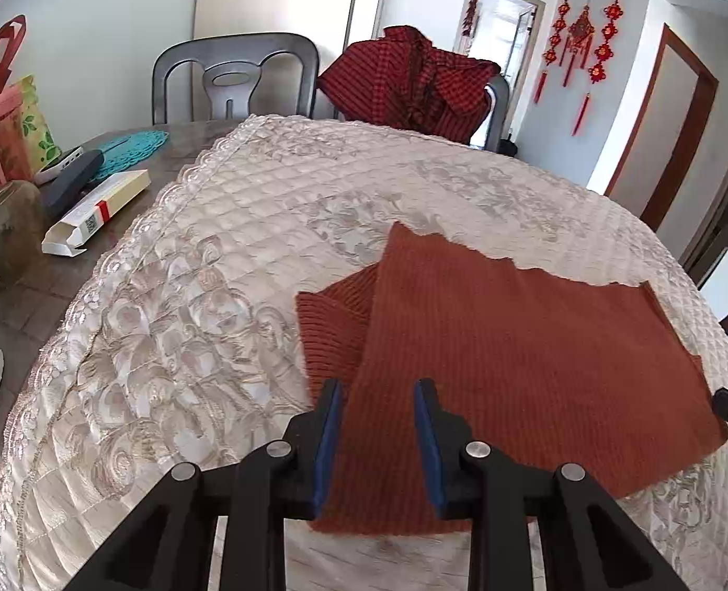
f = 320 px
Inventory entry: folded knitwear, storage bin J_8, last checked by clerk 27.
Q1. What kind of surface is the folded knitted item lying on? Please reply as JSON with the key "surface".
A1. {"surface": "quilted cover"}

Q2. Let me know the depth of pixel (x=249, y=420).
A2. 13.5 centimetres

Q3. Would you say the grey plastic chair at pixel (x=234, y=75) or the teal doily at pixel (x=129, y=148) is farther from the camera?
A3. The grey plastic chair

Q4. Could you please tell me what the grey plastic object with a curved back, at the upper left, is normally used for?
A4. Sitting on

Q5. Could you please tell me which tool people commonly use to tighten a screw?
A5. A screwdriver

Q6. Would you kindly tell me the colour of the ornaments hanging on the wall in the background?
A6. Red

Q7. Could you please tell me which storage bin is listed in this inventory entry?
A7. The storage bin listed is J_8.

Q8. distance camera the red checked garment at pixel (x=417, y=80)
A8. 60.5 centimetres

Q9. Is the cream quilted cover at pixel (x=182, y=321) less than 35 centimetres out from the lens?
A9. Yes

